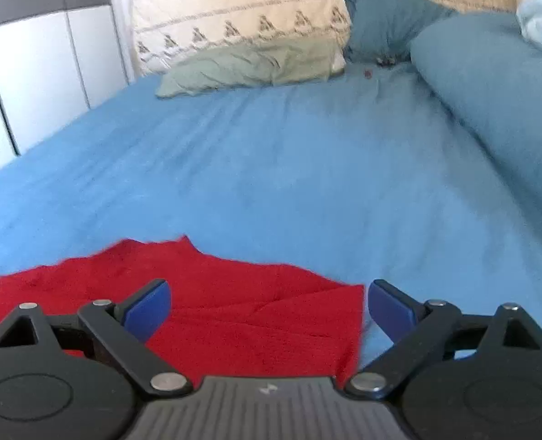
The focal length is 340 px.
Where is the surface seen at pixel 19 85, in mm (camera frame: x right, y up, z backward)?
(-944, 496, -936)

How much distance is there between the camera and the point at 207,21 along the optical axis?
1195 mm

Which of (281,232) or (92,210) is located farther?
(92,210)

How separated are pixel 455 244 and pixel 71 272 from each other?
418mm

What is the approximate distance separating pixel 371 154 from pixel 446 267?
0.256 meters

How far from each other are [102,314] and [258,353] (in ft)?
0.563

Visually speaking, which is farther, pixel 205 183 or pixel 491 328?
pixel 205 183

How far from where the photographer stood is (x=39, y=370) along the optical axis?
0.171ft

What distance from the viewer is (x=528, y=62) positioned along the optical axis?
0.326m

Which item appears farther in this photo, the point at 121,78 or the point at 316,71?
the point at 121,78

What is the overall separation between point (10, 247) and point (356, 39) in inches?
45.18

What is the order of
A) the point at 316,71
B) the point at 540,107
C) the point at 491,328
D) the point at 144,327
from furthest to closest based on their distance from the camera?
the point at 316,71
the point at 540,107
the point at 144,327
the point at 491,328

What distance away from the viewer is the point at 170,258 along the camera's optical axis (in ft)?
1.149

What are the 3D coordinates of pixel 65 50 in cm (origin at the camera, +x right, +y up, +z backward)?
(-89.9, 73.2, -114.9)

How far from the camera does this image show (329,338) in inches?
9.34

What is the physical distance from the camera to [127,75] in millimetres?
1456

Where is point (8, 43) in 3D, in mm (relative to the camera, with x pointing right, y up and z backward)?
(-962, 635, -833)

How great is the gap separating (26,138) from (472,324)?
1395 millimetres

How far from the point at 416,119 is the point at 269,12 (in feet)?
2.829

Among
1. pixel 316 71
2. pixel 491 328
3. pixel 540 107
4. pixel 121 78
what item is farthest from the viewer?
pixel 121 78

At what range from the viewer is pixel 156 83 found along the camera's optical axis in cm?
121.1

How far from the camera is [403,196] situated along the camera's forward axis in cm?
38.7

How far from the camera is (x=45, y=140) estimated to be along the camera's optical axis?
0.822 metres
